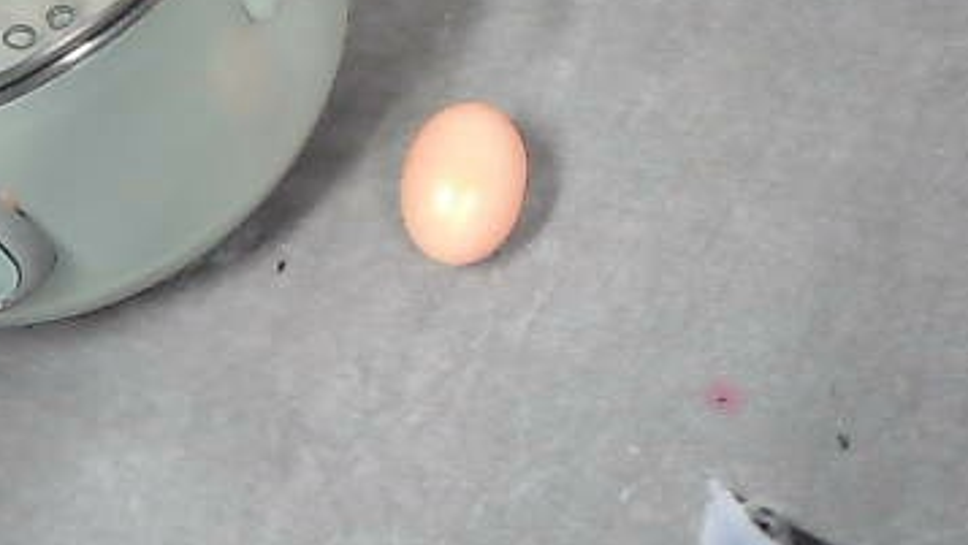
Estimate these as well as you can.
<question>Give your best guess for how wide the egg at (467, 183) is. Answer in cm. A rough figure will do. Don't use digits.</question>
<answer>Four centimetres</answer>
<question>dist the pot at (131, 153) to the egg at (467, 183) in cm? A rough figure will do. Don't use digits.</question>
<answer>Eleven centimetres</answer>
